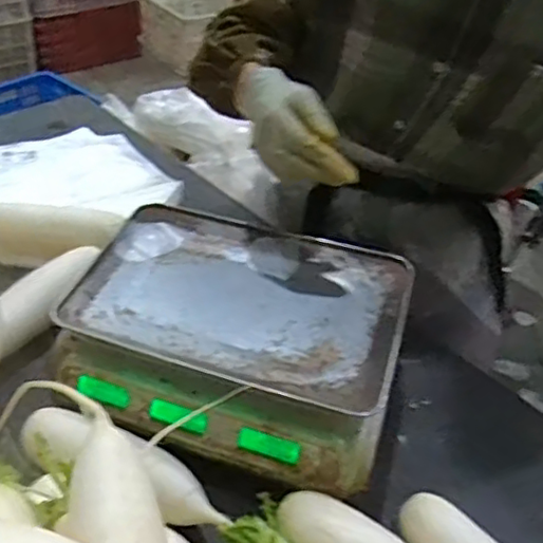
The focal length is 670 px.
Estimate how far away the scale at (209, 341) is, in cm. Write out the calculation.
Opposite edges: (54, 310), (390, 388)
Real span ≈ 37.4 cm
Span in the image = √((390 - 54)² + (388 - 310)²) = 345 px
Depth = focal length · real span / span in the image = 670 · 37.4 / 345 = 72.6 cm
